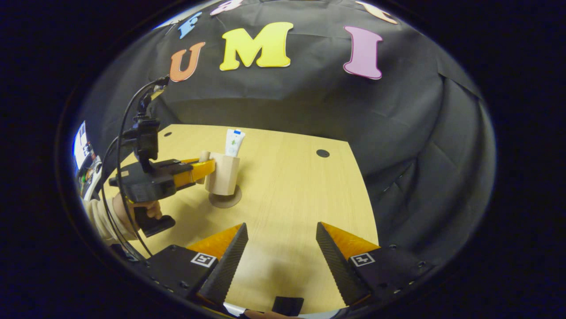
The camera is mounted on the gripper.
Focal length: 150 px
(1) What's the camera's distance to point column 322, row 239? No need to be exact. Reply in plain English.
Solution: The estimated depth of point column 322, row 239 from the camera is 5 in.
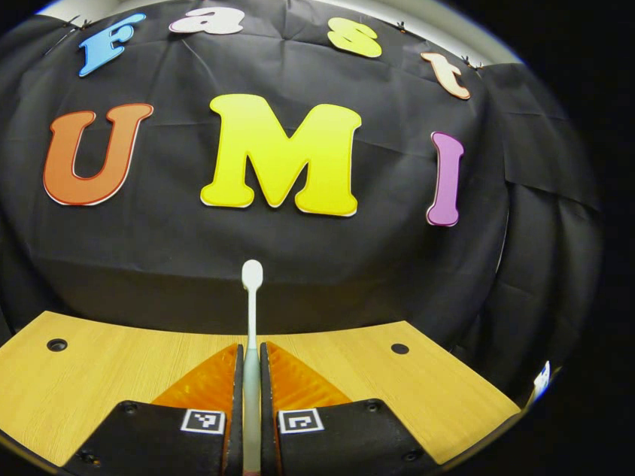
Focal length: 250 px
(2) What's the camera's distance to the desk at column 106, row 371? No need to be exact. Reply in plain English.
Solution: The estimated depth of the desk at column 106, row 371 from the camera is 9 in.
